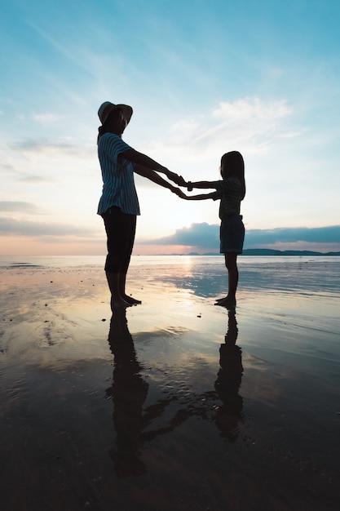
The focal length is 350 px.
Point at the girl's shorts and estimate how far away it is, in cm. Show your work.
Location: (231, 234)
Endpoints: (230, 251), (234, 215)
Size in pixels = √((234 - 230)² + (251 - 215)²) = 36 px
Actual size ≈ 32.6 cm
Distance from the camera = focal length × actual size / size in pixels = 350 × 32.6 / 36 = 316.9 cm
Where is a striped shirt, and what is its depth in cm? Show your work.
Location: (117, 176)
Endpoints: (108, 133), (123, 212)
Size in pixels = √((123 - 108)² + (212 - 133)²) = 80 px
Actual size ≈ 59.7 cm
Distance from the camera = focal length × actual size / size in pixels = 350 × 59.7 / 80 = 261.2 cm
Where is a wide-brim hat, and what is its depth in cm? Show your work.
Location: (112, 107)
Endpoints: (98, 111), (132, 111)
Size in pixels = 132 - 98 = 34 px
Actual size ≈ 26.3 cm
Distance from the camera = focal length × actual size / size in pixels = 350 × 26.3 / 34 = 270.7 cm
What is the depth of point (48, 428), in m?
1.070
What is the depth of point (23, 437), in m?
1.039
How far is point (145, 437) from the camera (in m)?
1.040
